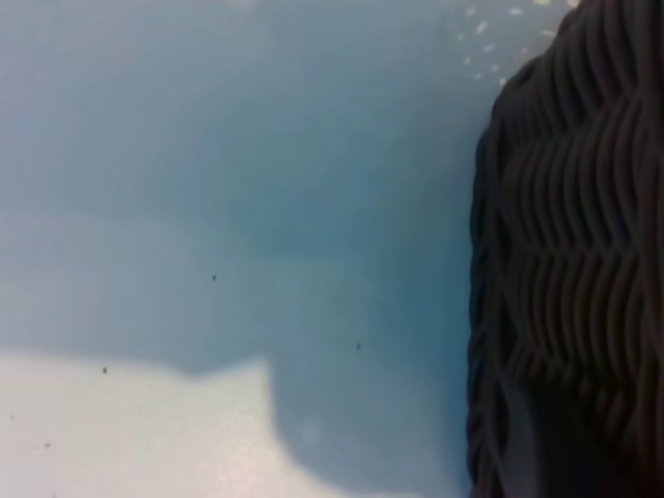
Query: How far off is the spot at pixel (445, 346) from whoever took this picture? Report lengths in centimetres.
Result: 16.4 centimetres
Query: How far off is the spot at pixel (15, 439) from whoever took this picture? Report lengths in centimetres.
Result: 12.6 centimetres
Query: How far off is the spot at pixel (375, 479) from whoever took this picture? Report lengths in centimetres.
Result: 15.8 centimetres
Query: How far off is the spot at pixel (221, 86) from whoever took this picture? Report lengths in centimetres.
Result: 13.5 centimetres
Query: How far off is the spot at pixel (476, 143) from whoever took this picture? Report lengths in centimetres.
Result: 16.3 centimetres
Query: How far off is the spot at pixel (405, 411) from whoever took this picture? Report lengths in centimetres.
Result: 16.0 centimetres
